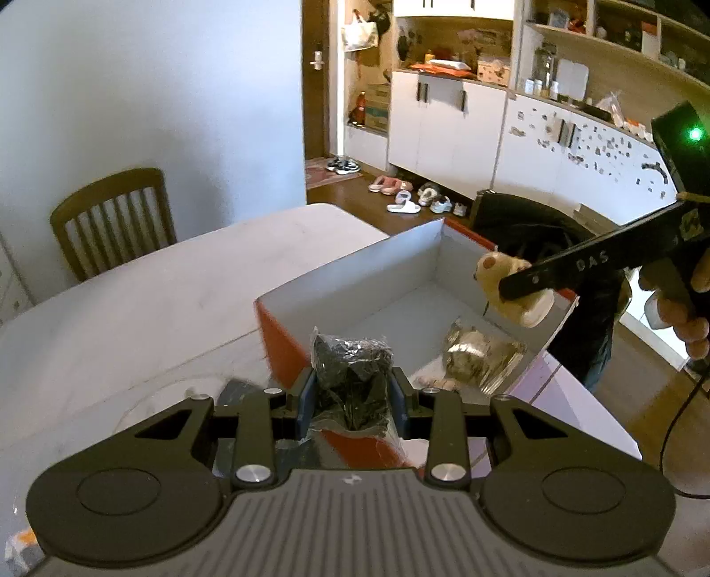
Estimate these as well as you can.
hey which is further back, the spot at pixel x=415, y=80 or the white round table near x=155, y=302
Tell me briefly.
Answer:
The spot at pixel x=415, y=80, I'd say.
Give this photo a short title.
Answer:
Two grippers at an open box
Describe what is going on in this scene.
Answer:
Two black grippers are working at a pale table in a home, one holding a dark crinkly packet and the other a yellowish object over an open box. A shiny gold packet lies in the box. Behind the table are a wooden chair, white cabinets and several shoes on the floor.
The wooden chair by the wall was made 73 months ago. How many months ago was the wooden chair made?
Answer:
The wooden chair was made 73 months ago.
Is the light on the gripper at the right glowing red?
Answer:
No, it's glowing green.
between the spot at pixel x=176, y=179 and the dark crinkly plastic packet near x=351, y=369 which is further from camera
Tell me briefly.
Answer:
The spot at pixel x=176, y=179, by depth.
